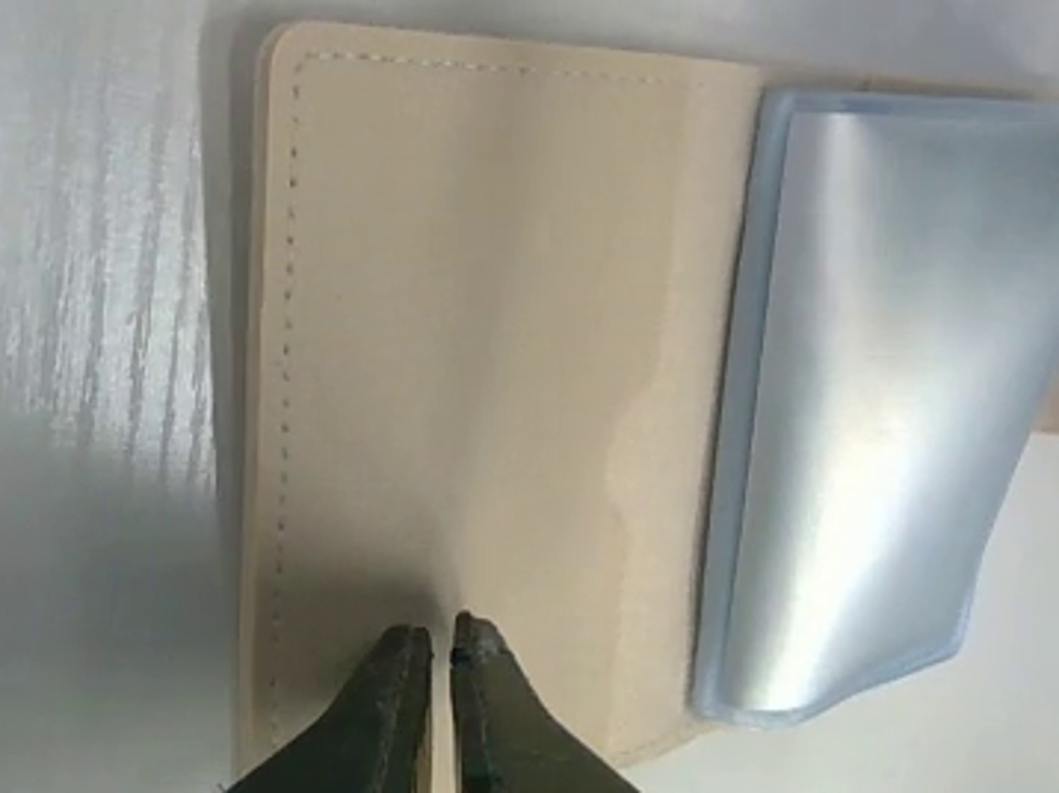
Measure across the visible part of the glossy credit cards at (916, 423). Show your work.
Real size ≈ 9.3 cm
Edge pixels: (878, 683), (965, 95)
Size in the image = √((965 - 878)² + (683 - 95)²) = 594 px
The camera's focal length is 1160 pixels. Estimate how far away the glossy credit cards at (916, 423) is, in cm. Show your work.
Distance = focal length · real size / size in the image = 1160 · 9.3 / 594 = 18.2 cm
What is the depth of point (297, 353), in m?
0.129
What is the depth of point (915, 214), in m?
0.161
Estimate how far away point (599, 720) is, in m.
0.175
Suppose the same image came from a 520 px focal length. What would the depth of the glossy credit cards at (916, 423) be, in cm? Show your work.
Distance = focal length · real size / size in the image = 520 · 9.3 / 594 = 8.1 cm
